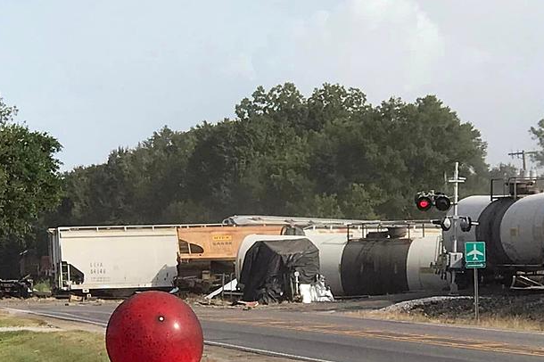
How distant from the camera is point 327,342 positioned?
80.7 ft

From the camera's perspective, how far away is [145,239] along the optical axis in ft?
211

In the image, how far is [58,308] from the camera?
175 feet

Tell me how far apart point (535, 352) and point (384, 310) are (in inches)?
713

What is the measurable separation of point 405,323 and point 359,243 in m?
21.2

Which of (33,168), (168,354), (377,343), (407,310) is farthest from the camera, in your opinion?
(33,168)

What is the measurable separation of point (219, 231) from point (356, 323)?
29.6m

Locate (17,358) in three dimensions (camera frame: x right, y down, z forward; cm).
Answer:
(-616, 430, 2769)

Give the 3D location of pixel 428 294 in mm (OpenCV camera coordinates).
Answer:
(6364, 4629, 47190)

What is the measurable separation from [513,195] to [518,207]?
2632 mm

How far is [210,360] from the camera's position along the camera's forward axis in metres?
20.2

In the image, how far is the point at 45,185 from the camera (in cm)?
4843

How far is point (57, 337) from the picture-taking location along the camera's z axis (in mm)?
30573

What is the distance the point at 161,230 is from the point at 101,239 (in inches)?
136

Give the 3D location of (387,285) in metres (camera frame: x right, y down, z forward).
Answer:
(5.09, 4.62, 51.09)

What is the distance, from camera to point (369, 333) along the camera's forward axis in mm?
26947

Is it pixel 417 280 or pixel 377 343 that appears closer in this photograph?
pixel 377 343

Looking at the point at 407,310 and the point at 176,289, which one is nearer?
the point at 407,310

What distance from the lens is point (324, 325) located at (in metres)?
31.1

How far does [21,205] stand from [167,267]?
23.0 metres

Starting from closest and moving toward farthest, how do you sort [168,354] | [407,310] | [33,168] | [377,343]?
[168,354] → [377,343] → [407,310] → [33,168]

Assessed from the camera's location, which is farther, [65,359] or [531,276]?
[531,276]

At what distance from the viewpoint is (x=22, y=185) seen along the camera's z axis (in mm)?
42002
